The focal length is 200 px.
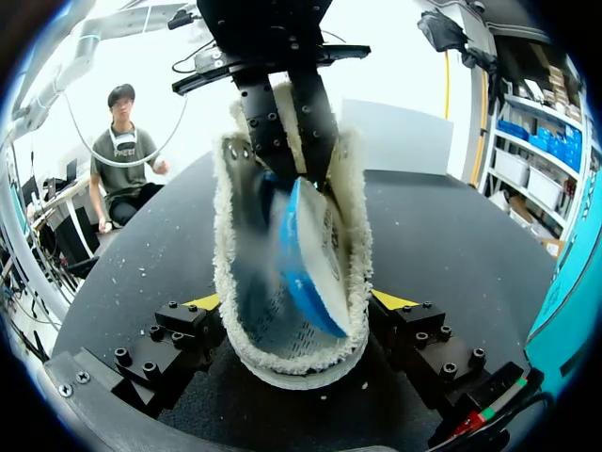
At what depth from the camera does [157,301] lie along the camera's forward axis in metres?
0.115

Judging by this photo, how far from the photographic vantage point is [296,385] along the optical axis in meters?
0.062

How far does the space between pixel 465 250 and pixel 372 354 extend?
15.9 centimetres

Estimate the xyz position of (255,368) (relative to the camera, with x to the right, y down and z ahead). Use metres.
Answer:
(-0.019, 0.059, 0.064)

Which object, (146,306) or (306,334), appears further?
(146,306)

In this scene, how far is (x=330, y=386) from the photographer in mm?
76

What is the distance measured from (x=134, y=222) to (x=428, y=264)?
1.212ft

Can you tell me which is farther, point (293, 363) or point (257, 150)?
point (257, 150)

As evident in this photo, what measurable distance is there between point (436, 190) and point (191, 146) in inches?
62.20

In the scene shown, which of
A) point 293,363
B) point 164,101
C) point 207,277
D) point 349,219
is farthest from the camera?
point 164,101

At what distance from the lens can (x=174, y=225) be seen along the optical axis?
20.9 centimetres

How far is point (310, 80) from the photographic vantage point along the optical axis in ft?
0.352

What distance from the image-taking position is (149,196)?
0.976 m

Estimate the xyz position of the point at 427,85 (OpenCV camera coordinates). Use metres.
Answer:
(1.042, -1.151, 1.105)

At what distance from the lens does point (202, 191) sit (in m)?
0.295

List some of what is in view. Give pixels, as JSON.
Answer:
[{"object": "thin blue insole", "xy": [306, 245]}]

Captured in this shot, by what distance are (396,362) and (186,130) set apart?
5.486ft

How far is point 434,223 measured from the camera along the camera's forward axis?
20.7cm
